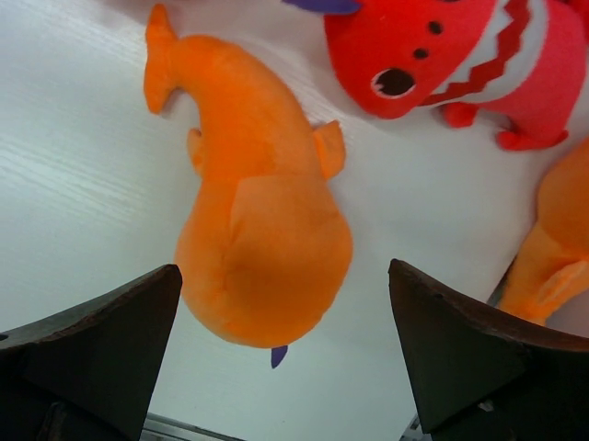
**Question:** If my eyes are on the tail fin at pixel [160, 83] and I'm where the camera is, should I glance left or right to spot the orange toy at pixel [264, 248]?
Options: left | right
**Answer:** right

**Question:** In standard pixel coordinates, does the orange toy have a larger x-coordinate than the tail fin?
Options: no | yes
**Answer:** yes

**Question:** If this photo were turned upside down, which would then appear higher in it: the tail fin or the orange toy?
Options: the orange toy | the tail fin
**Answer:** the orange toy

